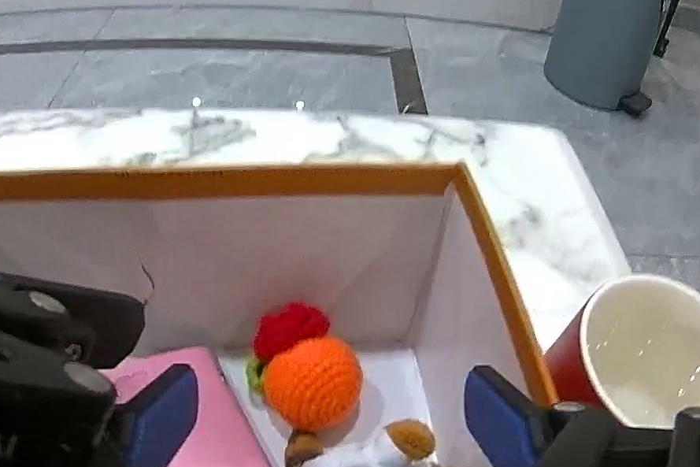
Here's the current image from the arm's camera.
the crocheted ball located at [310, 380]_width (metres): 0.040
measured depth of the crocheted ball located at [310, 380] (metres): 0.230
